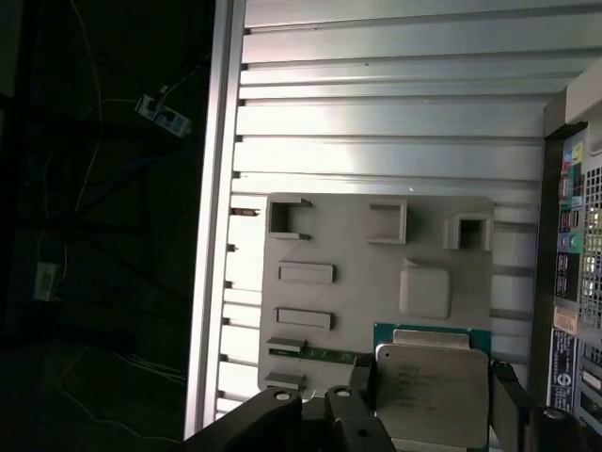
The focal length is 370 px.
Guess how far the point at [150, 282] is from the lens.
about 51.0 inches
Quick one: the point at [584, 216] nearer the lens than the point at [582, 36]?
yes
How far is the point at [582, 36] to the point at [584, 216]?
about 6.9 inches
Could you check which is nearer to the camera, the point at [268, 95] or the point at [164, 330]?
the point at [268, 95]
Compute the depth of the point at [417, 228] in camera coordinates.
about 13.8 inches
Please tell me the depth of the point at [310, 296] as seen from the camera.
about 14.6 inches
